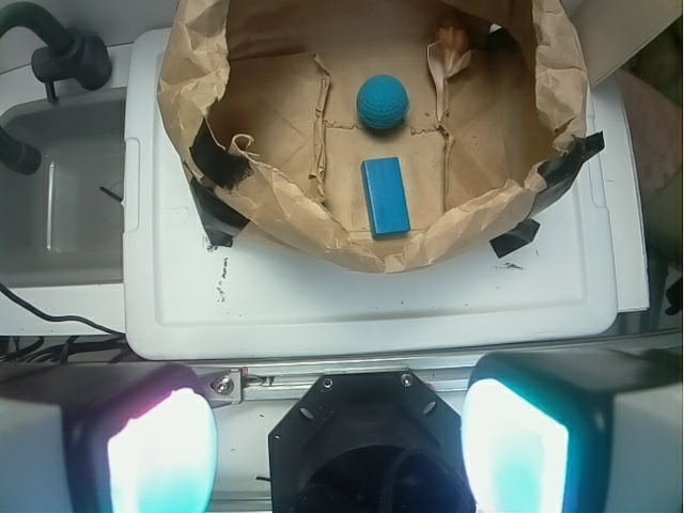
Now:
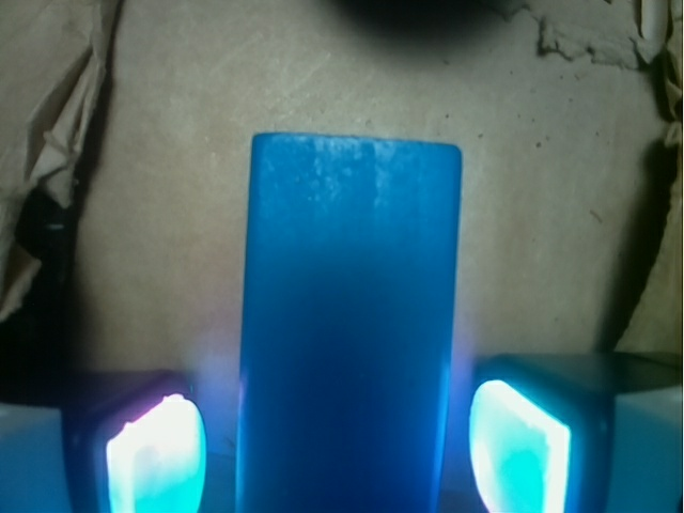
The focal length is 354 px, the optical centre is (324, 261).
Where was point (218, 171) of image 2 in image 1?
[353, 173]
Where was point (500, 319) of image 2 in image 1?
[414, 189]
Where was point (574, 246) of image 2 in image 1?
[427, 172]
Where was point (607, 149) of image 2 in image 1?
[431, 150]
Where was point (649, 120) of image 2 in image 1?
[442, 140]
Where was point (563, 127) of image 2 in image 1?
[419, 148]
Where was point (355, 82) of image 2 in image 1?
[374, 151]
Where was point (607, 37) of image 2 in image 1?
[427, 125]
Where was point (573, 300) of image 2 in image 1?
[430, 183]
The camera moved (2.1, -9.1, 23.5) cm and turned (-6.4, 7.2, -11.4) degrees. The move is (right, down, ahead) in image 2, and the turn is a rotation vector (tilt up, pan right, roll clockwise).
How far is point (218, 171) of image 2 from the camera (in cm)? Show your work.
Match in image 1: (353, 173)
Lens distortion: small
Without the rotation = (353, 173) rotated by (6.4, -7.2, 11.4) degrees = (330, 134)
Parallax in x = 330 - 218 = 112 px
Pixels from centre = 330 - 324 = 6 px
Depth = (focal length * move right - pixels from centre * move ahead) / parallax = (354 * 2.1 - 6 * 23.5) / 112 = (743.4 - 141) / 112 = 602.4 / 112 = 5.4 cm
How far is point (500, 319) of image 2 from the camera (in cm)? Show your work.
Match in image 1: (414, 189)
Lens distortion: small
Without the rotation = (414, 189) rotated by (6.4, -7.2, 11.4) degrees = (386, 164)
Parallax in y = 164 - 319 = -155 px
Pixels from centre = 164 - 261 = -97 px
Depth = (focal length * move down - pixels from centre * move ahead) / parallax = (354 * (-9.1) - (-97) * 23.5) / (-155) = (-3221.4 - (-2279.5)) / (-155) = -941.9 / (-155) = 6.1 cm
